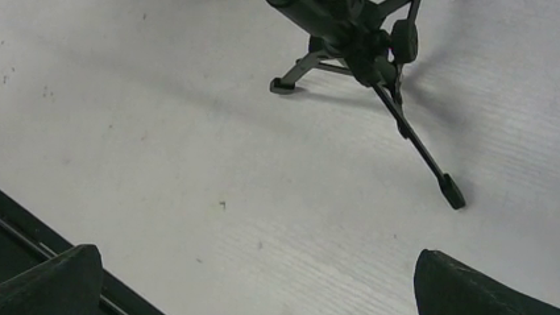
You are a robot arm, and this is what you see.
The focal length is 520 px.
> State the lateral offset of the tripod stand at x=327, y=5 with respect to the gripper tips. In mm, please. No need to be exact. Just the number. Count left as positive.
-26
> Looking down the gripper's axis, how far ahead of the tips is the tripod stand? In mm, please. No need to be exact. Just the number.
106
